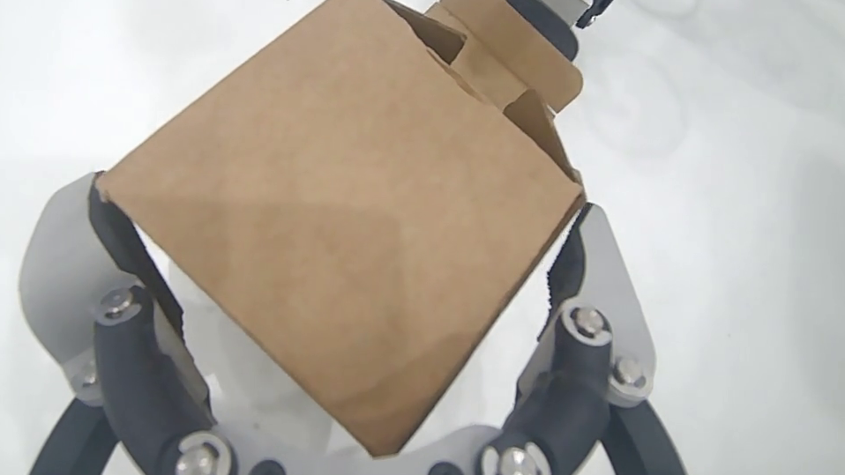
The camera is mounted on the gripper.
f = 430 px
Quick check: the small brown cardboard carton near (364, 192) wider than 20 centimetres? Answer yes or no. no
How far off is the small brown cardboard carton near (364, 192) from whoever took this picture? 9.6 centimetres
